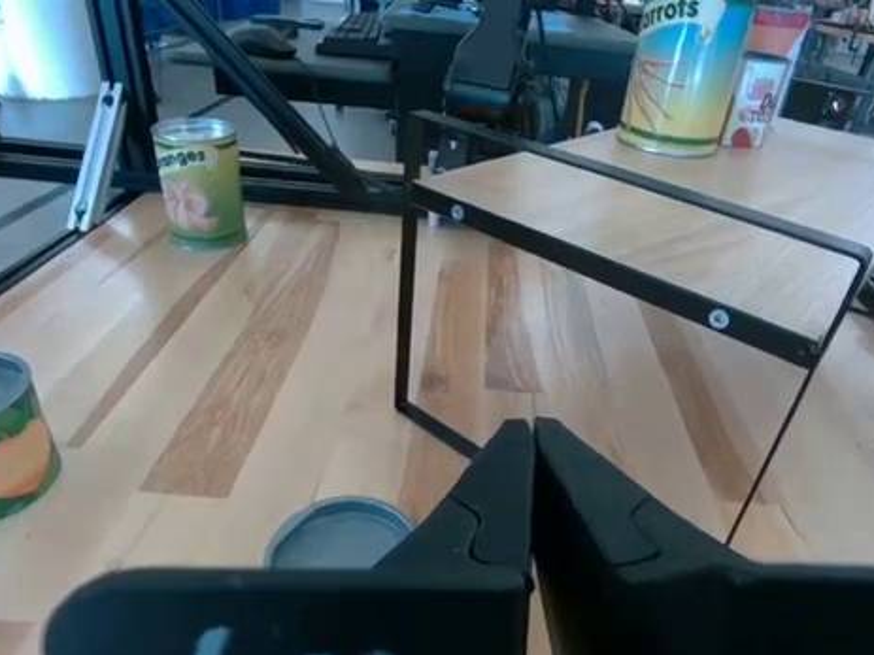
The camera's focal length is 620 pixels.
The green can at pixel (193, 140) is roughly 63 mm across.
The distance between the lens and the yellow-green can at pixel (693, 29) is 359 mm.
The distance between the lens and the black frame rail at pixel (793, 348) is 214 mm.
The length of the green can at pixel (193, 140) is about 110 mm.
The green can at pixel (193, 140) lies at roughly 498 mm from the camera.
